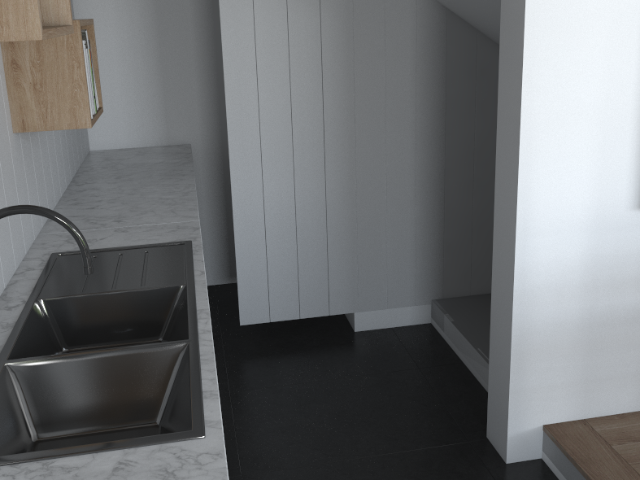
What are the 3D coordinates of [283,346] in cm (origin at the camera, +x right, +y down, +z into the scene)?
(-18, 53, 364)

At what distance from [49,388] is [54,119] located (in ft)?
3.32

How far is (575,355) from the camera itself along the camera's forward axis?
8.53 ft

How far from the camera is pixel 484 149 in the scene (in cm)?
359

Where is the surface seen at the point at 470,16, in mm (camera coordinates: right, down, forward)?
(685, -1020, 3236)

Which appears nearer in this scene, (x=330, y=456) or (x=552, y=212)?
(x=552, y=212)

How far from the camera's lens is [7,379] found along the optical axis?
5.27ft

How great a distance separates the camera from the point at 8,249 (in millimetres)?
2136

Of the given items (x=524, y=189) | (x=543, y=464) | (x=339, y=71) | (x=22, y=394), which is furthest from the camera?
(x=339, y=71)

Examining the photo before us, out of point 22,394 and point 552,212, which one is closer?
point 22,394

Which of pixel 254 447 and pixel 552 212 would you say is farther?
pixel 254 447

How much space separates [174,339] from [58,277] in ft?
1.56

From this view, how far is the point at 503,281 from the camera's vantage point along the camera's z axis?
2.54 metres

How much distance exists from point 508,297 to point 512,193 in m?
0.37

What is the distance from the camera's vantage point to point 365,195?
11.6 feet

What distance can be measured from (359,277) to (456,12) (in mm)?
1377

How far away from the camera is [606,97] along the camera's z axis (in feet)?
7.61

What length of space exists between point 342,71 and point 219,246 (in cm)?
152

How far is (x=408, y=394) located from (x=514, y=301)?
0.87m

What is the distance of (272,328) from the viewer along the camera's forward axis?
12.6 feet

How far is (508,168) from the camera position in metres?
2.41

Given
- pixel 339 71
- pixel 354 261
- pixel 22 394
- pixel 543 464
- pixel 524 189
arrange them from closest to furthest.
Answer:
1. pixel 22 394
2. pixel 524 189
3. pixel 543 464
4. pixel 339 71
5. pixel 354 261

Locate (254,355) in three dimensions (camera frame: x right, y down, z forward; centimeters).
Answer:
(-32, 56, 355)
